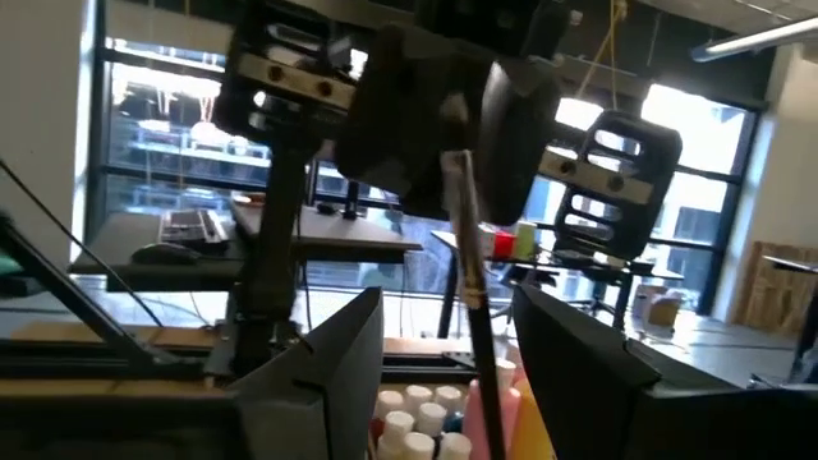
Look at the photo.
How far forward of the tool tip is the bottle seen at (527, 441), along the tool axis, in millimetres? Approximately 201 millimetres.
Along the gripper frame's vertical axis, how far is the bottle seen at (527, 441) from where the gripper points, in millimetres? 271 millimetres down.
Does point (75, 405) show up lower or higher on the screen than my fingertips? Lower.
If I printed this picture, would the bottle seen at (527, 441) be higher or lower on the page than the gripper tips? Lower.
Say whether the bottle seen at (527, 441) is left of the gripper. Nope.
